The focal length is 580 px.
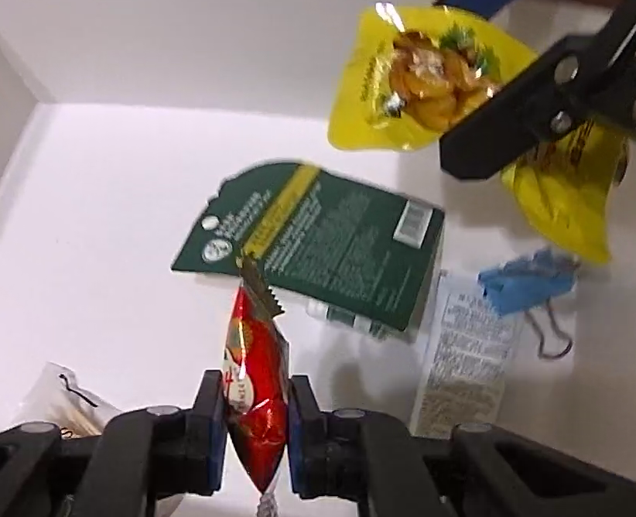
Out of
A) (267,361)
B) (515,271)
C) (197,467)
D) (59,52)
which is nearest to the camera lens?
(197,467)

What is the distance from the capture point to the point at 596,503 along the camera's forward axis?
70 millimetres

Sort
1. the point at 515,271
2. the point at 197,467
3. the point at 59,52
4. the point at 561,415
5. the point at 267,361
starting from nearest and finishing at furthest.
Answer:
the point at 197,467
the point at 267,361
the point at 561,415
the point at 515,271
the point at 59,52

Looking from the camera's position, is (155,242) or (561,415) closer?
(561,415)

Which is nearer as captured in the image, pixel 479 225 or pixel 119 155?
pixel 479 225

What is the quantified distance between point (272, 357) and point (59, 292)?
192 millimetres

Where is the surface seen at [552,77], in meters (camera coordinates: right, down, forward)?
(0.055, -0.041, 0.120)

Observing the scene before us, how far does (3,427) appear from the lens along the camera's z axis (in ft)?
0.837

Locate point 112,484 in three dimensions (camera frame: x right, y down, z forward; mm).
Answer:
(-29, 33, 75)

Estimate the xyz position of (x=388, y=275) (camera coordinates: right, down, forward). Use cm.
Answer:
(3.0, 0.7, 24.6)

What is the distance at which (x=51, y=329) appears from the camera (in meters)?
0.276

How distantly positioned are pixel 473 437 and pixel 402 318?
0.434 feet

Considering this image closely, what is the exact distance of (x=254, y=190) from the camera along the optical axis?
0.936 ft

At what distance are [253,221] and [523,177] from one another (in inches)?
5.48

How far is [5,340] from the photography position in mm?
275

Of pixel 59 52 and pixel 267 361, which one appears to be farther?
pixel 59 52

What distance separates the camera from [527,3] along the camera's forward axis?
0.209 meters

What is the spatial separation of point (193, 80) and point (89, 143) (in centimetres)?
7.7

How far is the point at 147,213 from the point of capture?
30.1 cm

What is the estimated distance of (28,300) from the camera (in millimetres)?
283

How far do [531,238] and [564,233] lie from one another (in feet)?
0.394

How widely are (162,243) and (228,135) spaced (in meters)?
0.073

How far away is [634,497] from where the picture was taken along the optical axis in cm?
7.0
